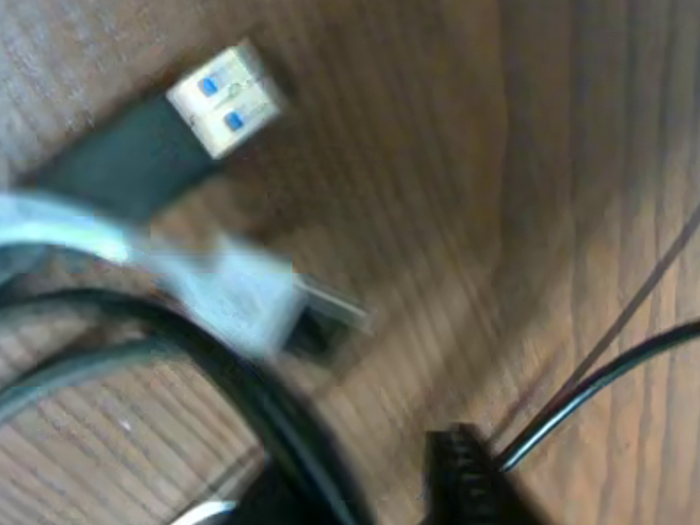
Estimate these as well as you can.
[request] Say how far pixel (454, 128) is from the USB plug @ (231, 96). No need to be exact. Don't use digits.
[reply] forty-two millimetres
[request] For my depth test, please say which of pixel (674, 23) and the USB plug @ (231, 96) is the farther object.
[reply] pixel (674, 23)
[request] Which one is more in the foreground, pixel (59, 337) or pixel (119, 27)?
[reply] pixel (119, 27)
